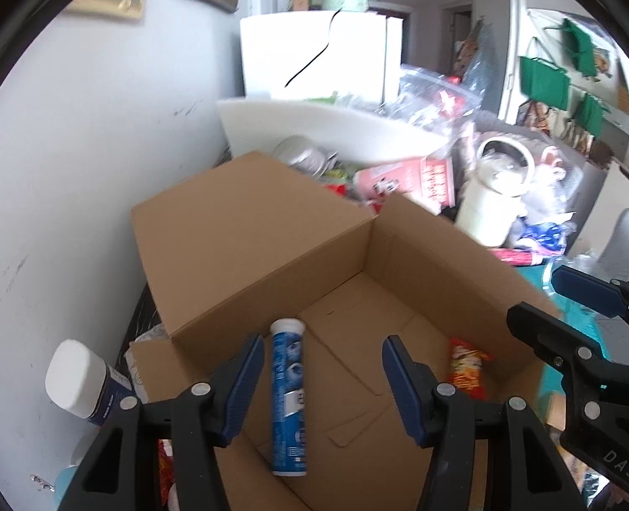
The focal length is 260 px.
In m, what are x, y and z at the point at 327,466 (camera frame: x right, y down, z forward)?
(0.010, 0.181, 0.167)

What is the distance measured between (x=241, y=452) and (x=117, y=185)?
377 mm

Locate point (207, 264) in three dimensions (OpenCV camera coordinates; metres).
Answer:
(-0.096, 0.007, 0.219)

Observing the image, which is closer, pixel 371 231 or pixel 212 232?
pixel 212 232

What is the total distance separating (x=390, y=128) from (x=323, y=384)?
13.75 inches

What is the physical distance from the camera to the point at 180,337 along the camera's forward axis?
0.566 ft

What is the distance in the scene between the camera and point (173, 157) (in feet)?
1.508

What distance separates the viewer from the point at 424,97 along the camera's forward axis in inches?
16.03

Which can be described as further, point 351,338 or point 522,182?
point 522,182

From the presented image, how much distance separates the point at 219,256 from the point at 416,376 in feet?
0.644

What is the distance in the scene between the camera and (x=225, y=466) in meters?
0.100

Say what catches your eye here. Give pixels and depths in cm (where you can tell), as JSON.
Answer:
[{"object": "open cardboard box", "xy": [254, 224], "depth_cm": 26.0}, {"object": "white-capped bottle", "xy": [82, 383]}, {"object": "red snack packet", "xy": [466, 368], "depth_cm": 19.9}, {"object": "white cap", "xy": [288, 326], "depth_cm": 23.7}]

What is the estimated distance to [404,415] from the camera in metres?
0.074

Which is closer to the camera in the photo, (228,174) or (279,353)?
(279,353)

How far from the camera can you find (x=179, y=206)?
294 mm

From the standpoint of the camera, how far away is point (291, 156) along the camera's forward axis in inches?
15.40

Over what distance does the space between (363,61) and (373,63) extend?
3.5 cm

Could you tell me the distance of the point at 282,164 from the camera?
1.183 ft
